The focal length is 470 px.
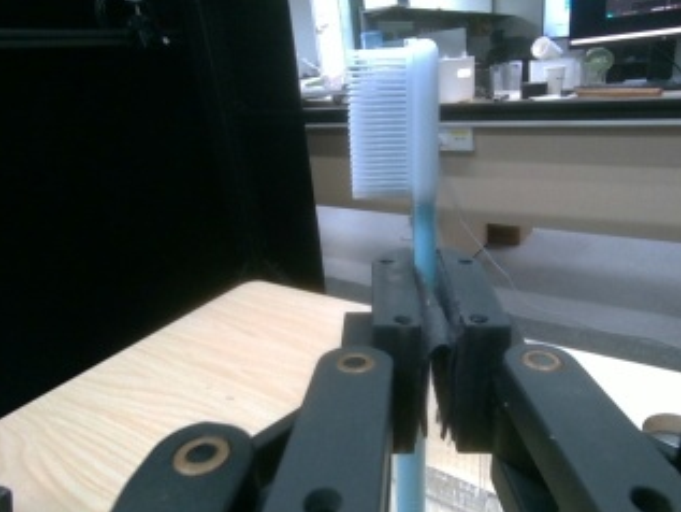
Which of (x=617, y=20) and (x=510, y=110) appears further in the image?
(x=617, y=20)

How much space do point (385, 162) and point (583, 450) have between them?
6.3cm

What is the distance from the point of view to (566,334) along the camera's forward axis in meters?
1.50

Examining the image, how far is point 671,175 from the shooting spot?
1.24 metres

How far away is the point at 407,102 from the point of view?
0.09 meters

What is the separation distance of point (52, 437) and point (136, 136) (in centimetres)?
110.7

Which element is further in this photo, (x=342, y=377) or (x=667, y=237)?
(x=667, y=237)

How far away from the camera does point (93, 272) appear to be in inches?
52.64

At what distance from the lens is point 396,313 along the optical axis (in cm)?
8.2

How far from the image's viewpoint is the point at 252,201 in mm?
1559

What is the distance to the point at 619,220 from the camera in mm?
1373

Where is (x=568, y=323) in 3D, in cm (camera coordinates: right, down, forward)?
(79.4, 23.6, 156.3)

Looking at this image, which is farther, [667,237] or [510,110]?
[667,237]

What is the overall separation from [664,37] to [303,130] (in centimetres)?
130.9

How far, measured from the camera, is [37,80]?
1.18 meters

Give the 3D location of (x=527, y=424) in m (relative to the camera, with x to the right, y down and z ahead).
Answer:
(0.026, 0.023, 0.062)

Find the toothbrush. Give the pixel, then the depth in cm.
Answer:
(411, 149), 9.2 cm

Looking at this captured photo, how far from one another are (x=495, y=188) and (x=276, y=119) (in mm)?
772
